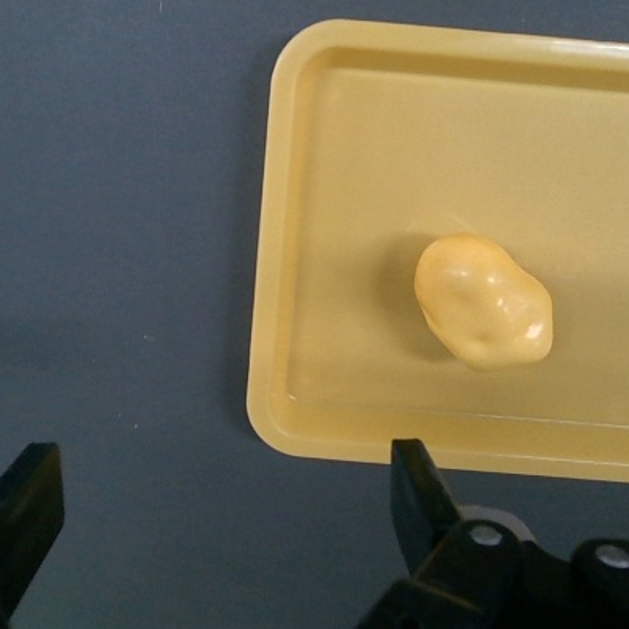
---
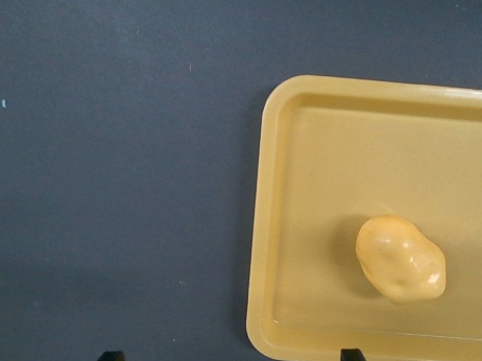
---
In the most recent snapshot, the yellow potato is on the right.
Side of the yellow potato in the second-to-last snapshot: right.
